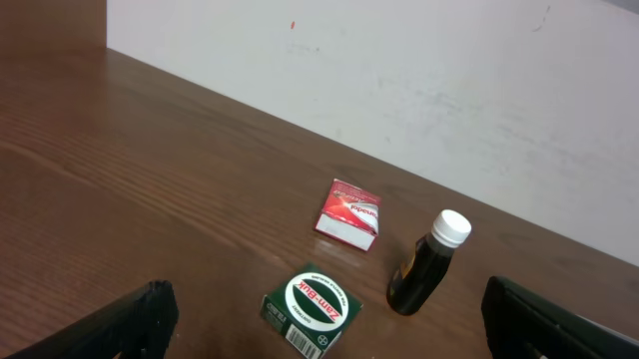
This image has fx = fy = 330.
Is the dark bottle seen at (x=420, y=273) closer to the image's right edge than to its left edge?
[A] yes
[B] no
[A] yes
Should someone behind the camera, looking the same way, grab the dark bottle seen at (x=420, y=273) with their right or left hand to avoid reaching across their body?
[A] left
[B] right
[B] right
